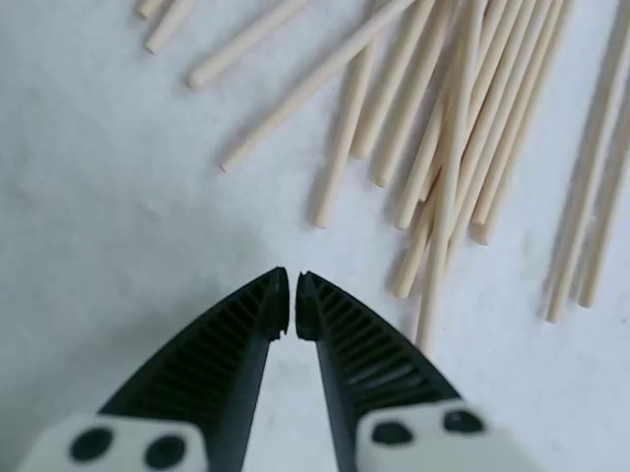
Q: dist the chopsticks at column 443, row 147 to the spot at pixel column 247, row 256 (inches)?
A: 3.3 in
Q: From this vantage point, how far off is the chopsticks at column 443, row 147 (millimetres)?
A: 169 mm
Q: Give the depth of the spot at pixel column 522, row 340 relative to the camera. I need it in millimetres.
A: 188 mm
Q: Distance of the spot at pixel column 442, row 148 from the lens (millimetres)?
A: 170 mm
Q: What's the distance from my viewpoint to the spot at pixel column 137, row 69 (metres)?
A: 0.140 m
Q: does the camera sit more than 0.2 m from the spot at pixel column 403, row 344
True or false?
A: False
